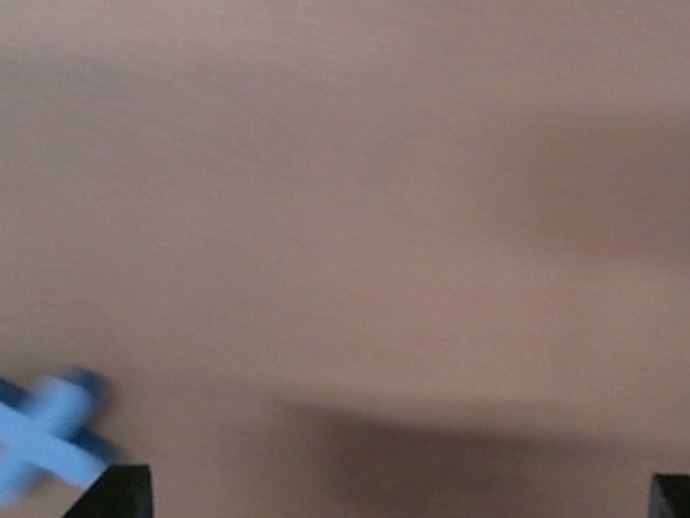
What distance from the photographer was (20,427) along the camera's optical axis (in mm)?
206

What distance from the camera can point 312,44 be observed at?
18.0cm

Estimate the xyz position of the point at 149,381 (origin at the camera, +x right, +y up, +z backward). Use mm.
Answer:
(-44, -28, -204)

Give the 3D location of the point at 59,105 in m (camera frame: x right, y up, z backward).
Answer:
(-0.063, 0.035, -0.195)

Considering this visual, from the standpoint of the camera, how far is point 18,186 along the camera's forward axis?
0.202 metres

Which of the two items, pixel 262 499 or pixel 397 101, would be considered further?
pixel 262 499

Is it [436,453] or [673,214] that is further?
[436,453]

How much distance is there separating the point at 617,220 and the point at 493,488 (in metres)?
0.066

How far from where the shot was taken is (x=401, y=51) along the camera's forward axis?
0.576ft

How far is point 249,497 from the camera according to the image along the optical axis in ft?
0.669

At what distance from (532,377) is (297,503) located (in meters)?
0.062

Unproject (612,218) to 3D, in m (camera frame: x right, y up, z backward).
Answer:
(0.056, 0.008, -0.172)

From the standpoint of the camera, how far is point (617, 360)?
0.584ft

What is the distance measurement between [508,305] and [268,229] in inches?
2.17

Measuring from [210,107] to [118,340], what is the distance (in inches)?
2.30

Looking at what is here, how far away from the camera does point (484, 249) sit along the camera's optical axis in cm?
18.0

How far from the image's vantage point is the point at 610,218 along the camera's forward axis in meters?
0.172

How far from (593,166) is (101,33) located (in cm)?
11.1

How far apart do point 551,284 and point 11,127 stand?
0.413 ft

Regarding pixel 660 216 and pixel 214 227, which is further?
pixel 214 227

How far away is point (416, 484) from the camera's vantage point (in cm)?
19.4
